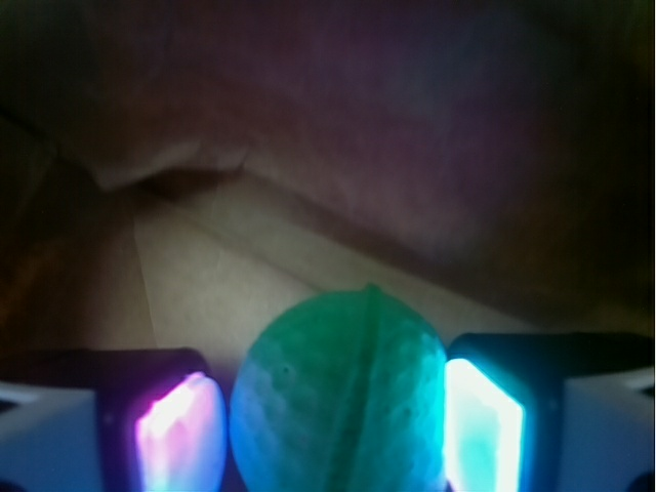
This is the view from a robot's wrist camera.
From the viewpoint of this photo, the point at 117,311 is 8.1 cm away.
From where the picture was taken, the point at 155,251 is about 8.3 cm away.
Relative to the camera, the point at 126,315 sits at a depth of 8.1 cm.
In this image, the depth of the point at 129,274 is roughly 8.2 cm.
